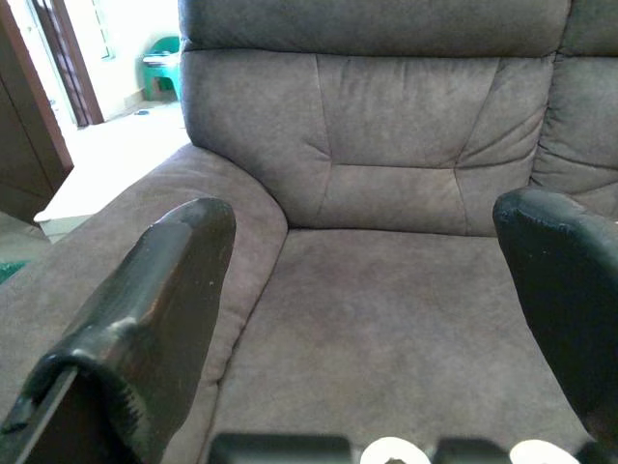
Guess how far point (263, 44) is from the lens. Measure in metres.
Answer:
Around 0.714 m.
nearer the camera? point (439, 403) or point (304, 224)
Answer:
Point (439, 403).
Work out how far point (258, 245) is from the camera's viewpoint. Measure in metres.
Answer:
Around 0.641 m.
